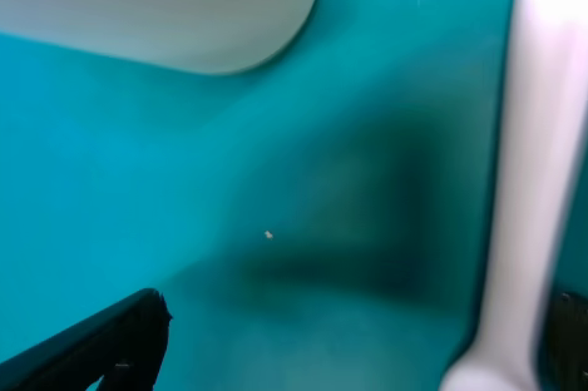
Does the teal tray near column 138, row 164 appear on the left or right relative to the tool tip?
Left
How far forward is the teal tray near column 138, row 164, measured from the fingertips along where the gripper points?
3.9 cm
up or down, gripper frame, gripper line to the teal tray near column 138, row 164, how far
Up: 2.0 cm
